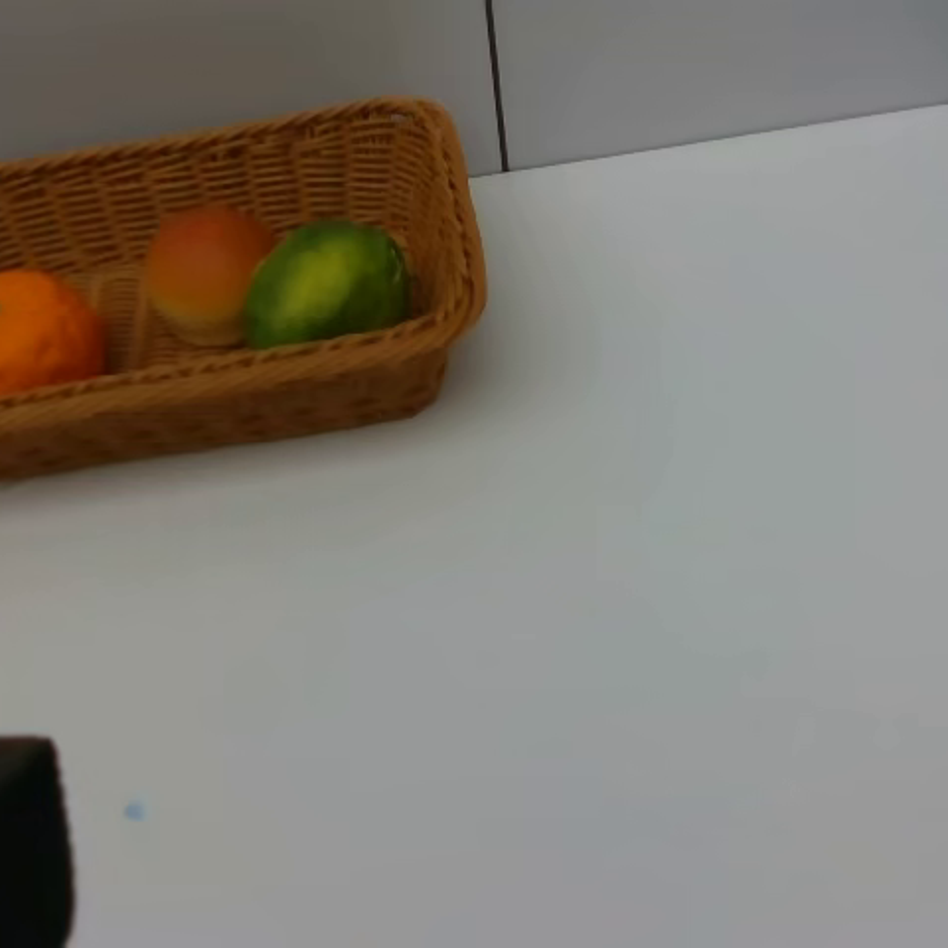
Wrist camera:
How far forward of the tool tip is the orange at [16, 330], along the tool axis?
Answer:
39.4 cm
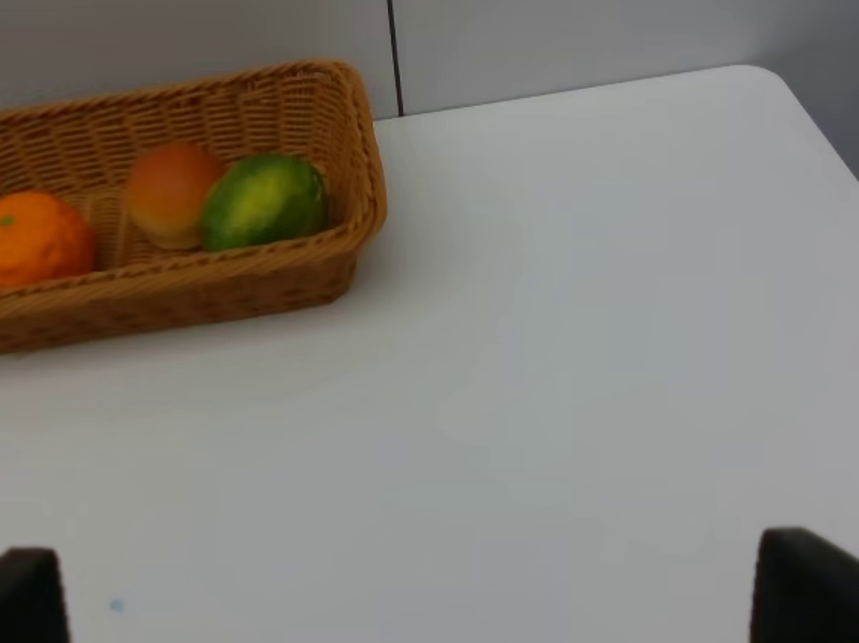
How far forward of the tool tip is the orange at [27, 237], along the tool axis?
Answer:
39.4 cm
